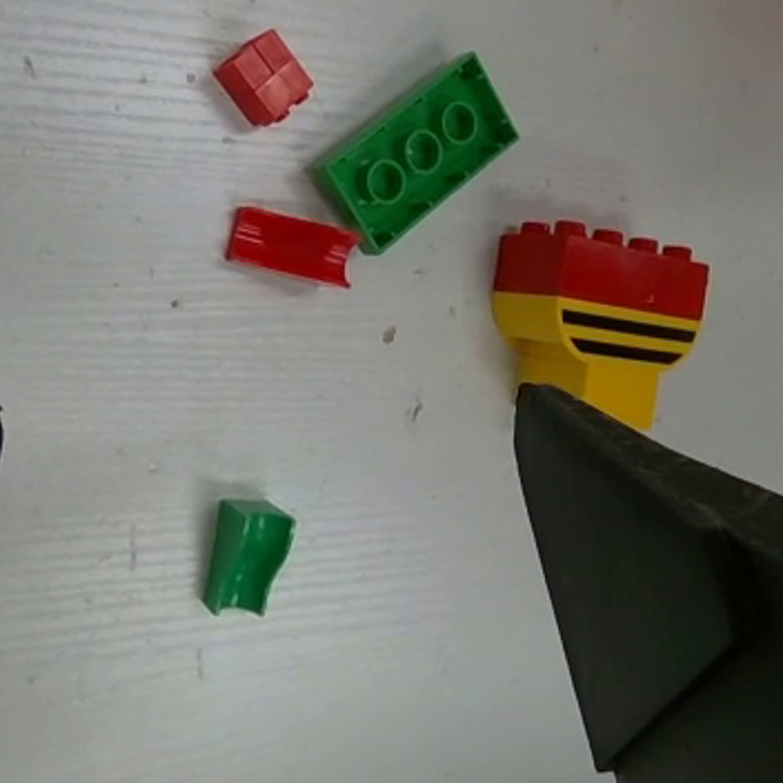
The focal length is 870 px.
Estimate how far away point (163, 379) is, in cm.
24.4
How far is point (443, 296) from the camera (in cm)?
28.2
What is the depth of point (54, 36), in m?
0.23
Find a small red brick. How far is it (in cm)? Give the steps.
Position in the image: (263, 76)
Edges: (241, 48), (289, 112)
Span in the image = sqrt((289 - 241)**2 + (112 - 48)**2) = 80 px
Real span ~ 2.1 cm
Distance from the camera = focal length * real span / span in the image = 870 * 2.1 / 80 = 22.8 cm
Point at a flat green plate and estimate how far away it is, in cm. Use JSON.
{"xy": [417, 152], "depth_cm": 26.5}
